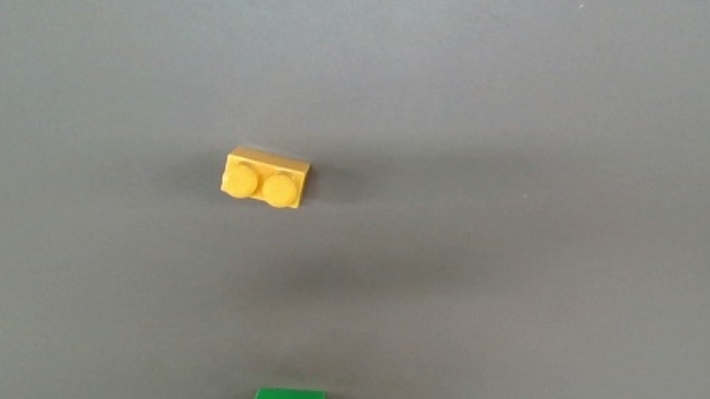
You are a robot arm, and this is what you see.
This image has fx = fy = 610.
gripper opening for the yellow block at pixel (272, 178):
4 cm
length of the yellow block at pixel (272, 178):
6 cm
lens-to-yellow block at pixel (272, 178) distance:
47 cm
